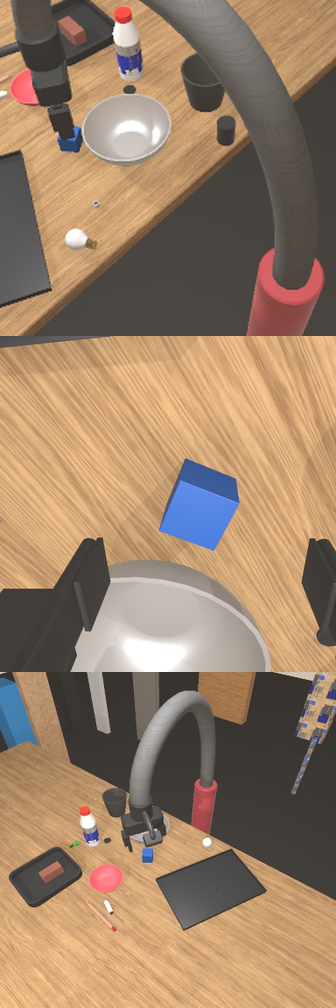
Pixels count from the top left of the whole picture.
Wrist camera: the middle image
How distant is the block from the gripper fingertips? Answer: about 3.5 centimetres
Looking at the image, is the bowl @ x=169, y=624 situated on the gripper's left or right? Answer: left
